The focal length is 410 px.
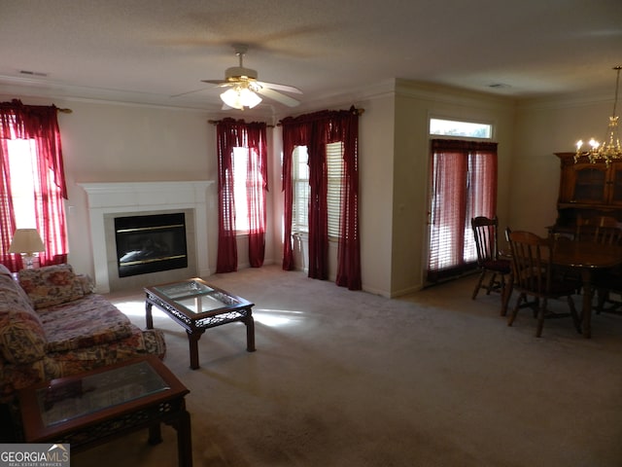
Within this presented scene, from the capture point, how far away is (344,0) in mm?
2410

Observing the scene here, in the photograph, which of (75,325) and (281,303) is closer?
(75,325)

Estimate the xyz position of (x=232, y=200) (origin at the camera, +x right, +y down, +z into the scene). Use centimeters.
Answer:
(-117, -49, 618)

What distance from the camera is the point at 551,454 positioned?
7.34 feet

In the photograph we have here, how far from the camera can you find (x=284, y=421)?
8.38 feet

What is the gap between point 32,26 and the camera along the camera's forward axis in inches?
110

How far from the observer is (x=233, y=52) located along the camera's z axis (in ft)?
11.2

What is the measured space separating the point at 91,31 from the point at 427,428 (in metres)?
3.44

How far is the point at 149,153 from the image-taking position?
5.53 m

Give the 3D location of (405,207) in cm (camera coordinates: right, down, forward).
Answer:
(114, -31, 497)

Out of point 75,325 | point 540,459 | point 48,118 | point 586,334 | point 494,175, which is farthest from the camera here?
point 494,175

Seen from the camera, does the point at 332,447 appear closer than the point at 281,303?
Yes

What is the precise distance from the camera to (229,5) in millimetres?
2457

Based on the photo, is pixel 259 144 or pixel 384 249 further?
pixel 259 144

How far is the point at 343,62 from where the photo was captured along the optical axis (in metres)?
3.84

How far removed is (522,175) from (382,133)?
110 inches

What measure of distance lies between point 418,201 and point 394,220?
1.58 feet

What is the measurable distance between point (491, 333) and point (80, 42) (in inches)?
168

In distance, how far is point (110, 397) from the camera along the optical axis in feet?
6.59

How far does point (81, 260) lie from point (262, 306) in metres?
2.43

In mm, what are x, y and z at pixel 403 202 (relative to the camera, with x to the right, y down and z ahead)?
(1111, -366, 4938)

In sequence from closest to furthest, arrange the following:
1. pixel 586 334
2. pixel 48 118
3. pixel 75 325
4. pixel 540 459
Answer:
1. pixel 540 459
2. pixel 75 325
3. pixel 586 334
4. pixel 48 118

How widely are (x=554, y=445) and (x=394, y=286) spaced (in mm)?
2750
